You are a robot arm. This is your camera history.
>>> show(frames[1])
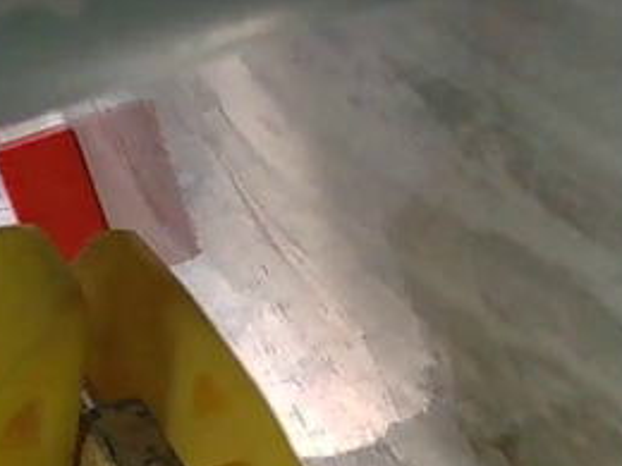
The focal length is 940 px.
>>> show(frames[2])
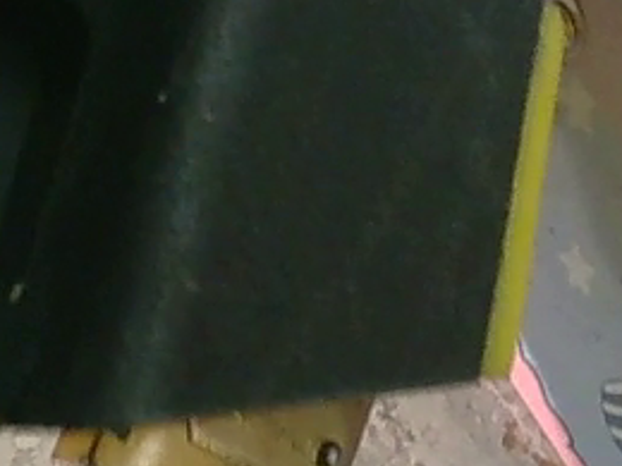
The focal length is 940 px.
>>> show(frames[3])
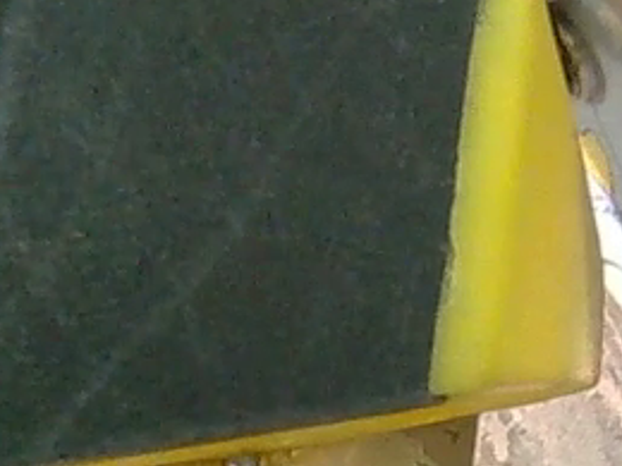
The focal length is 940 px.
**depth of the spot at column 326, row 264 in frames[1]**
11.5 cm

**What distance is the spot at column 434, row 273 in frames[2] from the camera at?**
6.9 cm

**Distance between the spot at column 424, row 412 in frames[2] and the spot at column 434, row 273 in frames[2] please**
8.4 cm

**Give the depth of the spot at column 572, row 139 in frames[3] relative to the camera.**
7.3 cm

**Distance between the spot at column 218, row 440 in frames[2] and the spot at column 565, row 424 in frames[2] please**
7.3 cm

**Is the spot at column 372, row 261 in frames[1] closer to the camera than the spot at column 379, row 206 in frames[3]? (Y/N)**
N

